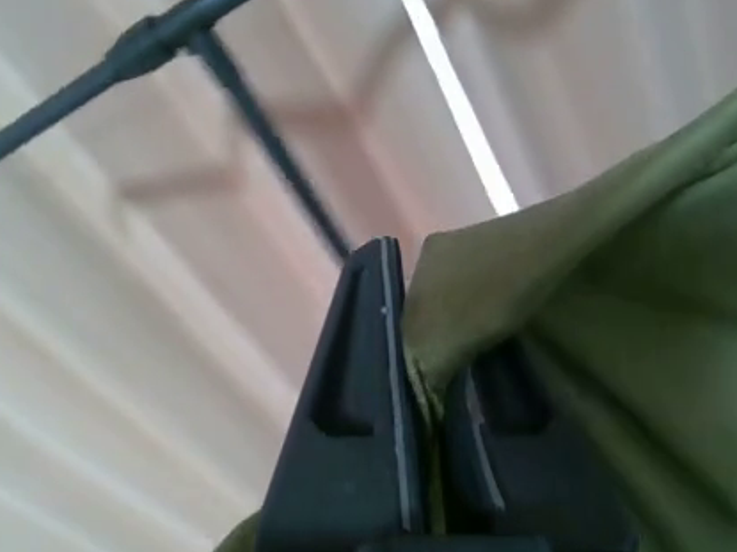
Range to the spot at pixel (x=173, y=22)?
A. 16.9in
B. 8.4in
A.
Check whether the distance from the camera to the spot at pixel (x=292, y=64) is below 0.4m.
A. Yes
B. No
B.
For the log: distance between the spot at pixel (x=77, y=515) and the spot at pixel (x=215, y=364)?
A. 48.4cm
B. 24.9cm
A.
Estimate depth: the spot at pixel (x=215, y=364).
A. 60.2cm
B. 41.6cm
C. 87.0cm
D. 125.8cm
C.
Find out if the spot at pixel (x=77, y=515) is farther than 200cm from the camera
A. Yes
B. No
B.
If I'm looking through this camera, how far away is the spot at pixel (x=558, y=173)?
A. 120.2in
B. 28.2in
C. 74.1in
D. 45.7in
B.
